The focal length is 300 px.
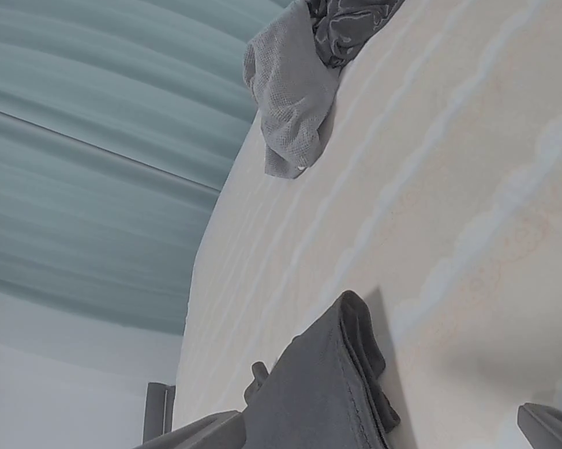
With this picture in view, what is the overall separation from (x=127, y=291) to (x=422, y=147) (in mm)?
2486

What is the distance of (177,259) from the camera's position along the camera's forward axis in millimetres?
2073

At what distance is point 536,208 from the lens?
8.9 centimetres

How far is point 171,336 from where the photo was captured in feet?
8.64

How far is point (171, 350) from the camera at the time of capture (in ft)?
8.45

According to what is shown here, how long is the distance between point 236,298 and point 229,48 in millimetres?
1266

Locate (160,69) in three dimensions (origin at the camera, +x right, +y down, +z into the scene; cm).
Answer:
(-59.7, -72.6, 138.0)

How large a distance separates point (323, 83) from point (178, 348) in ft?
8.99

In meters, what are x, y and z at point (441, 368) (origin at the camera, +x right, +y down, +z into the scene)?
(0.067, 0.062, 0.107)

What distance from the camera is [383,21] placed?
309 millimetres

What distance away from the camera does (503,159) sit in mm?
111

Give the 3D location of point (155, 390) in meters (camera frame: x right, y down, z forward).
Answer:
(-1.118, 1.311, 2.291)

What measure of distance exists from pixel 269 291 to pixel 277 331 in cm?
6.4

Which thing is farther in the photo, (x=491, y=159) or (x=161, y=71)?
(x=161, y=71)

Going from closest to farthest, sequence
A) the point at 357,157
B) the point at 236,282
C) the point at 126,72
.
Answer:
the point at 357,157
the point at 236,282
the point at 126,72

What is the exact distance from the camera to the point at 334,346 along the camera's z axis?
0.514 ft

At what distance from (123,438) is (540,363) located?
3037mm

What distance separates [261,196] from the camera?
56.0 centimetres

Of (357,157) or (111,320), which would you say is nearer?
(357,157)

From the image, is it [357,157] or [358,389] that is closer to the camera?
[358,389]

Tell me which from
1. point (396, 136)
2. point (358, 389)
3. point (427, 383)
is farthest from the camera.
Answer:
point (396, 136)

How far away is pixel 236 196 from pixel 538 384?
85.6 centimetres

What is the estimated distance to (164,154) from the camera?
163.9 centimetres
